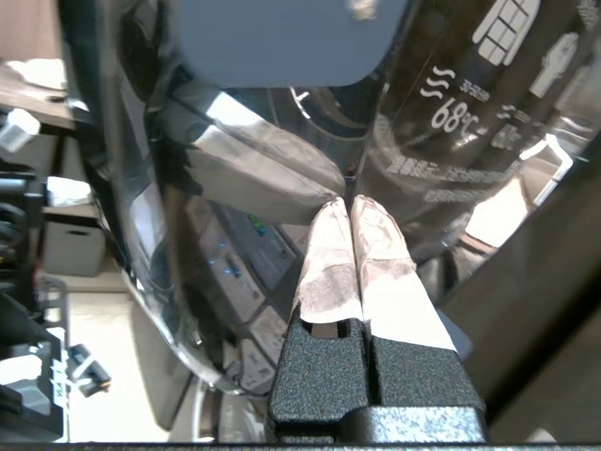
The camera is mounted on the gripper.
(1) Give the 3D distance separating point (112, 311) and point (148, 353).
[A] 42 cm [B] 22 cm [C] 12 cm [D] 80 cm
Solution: A
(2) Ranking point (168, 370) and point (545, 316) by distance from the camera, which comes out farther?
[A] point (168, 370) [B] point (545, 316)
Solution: A
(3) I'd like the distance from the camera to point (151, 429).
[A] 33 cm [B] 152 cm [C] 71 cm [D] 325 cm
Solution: B
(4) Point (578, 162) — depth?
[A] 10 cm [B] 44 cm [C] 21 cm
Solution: B
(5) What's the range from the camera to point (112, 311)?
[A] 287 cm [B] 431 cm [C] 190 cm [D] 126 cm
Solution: C
